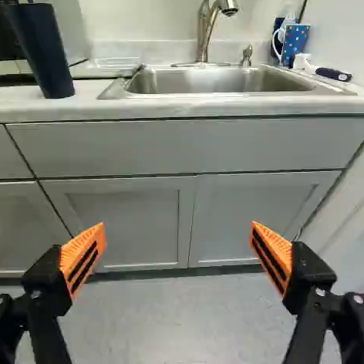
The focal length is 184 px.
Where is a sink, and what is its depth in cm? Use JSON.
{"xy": [223, 82], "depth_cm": 79.7}
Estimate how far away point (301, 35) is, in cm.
69.1
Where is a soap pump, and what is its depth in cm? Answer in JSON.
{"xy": [246, 55], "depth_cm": 77.0}
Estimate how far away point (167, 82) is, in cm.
79.0
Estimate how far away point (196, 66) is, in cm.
77.4
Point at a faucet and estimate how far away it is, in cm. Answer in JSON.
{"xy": [205, 33], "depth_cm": 69.9}
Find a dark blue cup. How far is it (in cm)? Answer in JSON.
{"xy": [42, 52], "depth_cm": 36.7}
